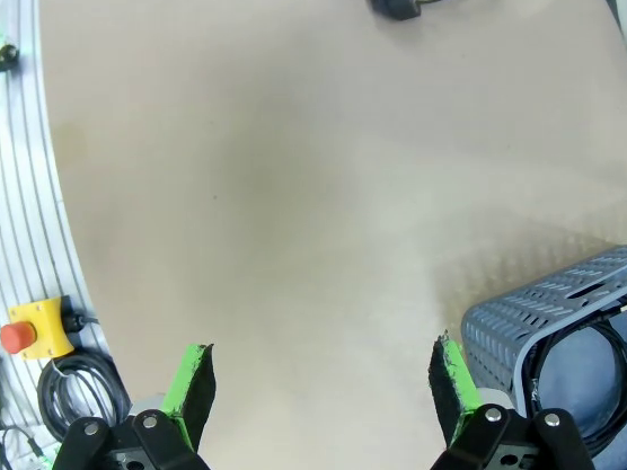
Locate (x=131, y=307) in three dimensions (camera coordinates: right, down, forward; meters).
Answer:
(-0.160, 0.063, 0.331)

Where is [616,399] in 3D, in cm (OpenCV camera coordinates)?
(32.3, 17.7, 32.5)

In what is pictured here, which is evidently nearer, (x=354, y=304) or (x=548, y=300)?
(x=548, y=300)

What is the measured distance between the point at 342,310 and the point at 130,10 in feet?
1.117

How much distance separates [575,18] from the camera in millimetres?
317

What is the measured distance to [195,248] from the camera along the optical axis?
0.329 m

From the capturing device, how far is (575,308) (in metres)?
0.212

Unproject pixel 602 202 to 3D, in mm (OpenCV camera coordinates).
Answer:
(277, -32, 323)

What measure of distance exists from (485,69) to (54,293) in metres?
0.578

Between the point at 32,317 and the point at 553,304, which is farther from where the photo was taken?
the point at 32,317

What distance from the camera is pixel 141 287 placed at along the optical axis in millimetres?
331

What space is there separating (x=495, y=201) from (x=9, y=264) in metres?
0.621

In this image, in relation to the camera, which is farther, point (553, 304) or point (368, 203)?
point (368, 203)

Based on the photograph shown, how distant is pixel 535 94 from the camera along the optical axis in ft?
1.052

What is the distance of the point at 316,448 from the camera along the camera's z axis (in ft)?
1.092

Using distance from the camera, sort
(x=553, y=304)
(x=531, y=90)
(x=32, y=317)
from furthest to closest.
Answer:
(x=32, y=317)
(x=531, y=90)
(x=553, y=304)

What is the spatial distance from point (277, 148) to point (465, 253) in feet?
0.583

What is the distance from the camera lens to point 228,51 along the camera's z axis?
32.3 cm

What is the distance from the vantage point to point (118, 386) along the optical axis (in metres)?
0.459

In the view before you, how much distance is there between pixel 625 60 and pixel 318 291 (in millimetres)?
405

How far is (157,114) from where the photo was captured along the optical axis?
325 millimetres

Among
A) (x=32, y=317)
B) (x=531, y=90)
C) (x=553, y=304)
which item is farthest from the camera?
(x=32, y=317)

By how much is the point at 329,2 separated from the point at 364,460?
0.413m
